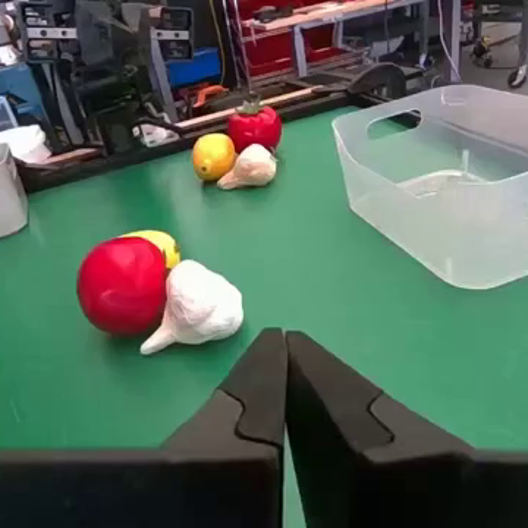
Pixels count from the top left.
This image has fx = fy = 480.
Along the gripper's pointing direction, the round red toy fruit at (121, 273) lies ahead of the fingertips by 19.4 centimeters.
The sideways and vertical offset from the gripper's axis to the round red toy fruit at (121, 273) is 9.1 centimeters left and 5.7 centimeters down.
